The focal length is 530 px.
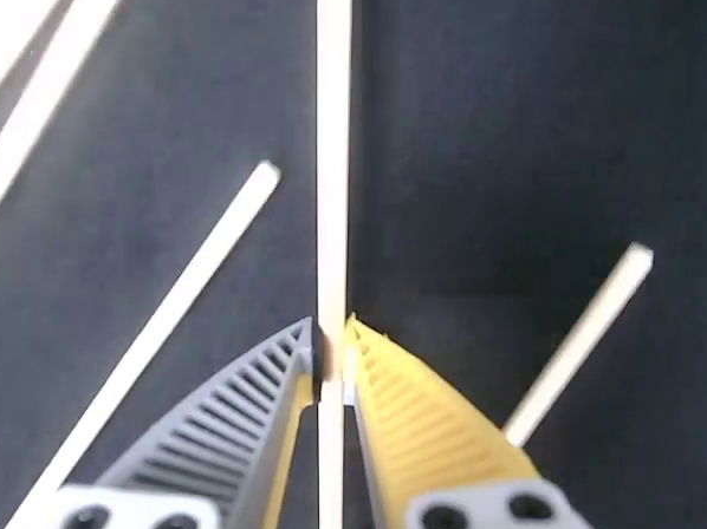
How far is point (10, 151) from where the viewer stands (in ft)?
0.432

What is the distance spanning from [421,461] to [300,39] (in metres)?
0.094

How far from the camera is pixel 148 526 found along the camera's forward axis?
0.071 metres

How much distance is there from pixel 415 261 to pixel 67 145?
0.299 ft

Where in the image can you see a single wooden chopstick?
(333,151)

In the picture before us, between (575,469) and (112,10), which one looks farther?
(575,469)

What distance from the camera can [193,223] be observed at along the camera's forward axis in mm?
138

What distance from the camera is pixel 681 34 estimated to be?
126 mm

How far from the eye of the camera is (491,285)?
145 mm

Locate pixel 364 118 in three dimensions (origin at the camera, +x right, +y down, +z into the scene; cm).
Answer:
(0.3, -3.6, 13.1)

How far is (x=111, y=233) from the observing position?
0.135 meters

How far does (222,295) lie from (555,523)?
0.101 m

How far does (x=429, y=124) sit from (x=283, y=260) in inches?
2.02

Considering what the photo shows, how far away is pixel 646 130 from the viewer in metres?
0.131

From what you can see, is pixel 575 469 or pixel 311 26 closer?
pixel 311 26

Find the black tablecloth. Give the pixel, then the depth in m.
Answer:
(516, 117), 0.130 m

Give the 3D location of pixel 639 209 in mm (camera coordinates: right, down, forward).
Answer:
(74, -14, 138)

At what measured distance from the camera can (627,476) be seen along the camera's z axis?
0.167 metres
